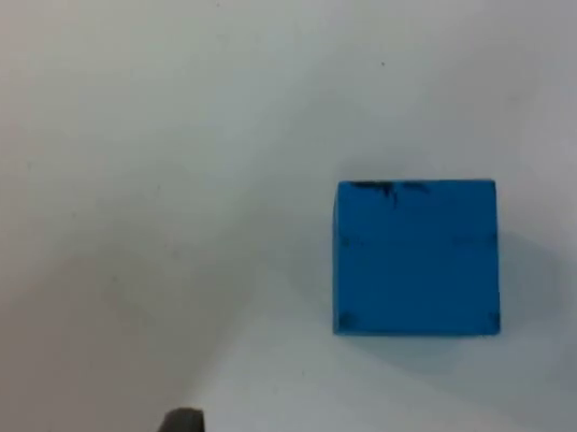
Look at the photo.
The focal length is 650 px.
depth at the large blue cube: 208 millimeters
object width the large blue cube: 50 millimeters
